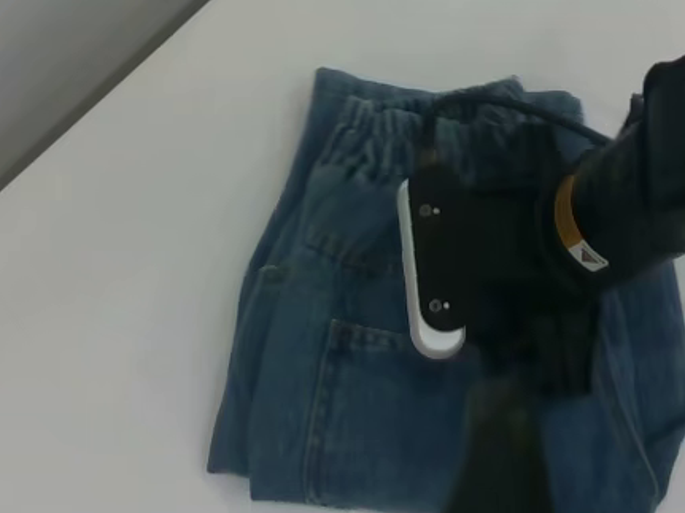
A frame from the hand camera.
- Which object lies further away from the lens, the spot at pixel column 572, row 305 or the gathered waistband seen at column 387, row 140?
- That's the gathered waistband seen at column 387, row 140.
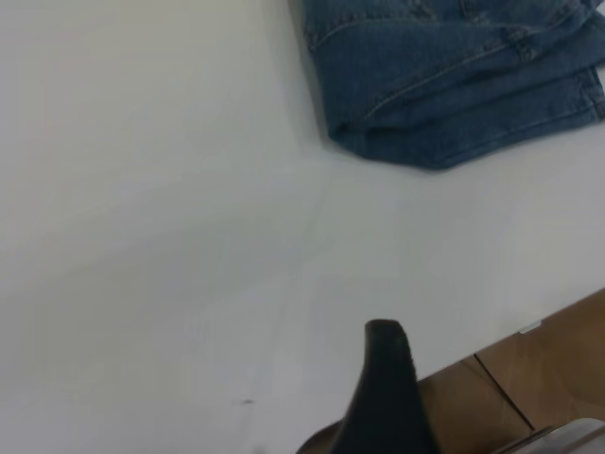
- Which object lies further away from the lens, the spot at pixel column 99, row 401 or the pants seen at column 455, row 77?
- That's the pants seen at column 455, row 77.
